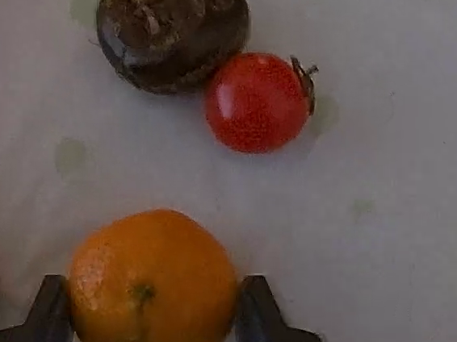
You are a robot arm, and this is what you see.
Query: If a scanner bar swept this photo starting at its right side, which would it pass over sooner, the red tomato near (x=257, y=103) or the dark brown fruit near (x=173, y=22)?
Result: The red tomato.
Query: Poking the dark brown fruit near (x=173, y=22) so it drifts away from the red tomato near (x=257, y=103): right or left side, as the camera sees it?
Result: Right.
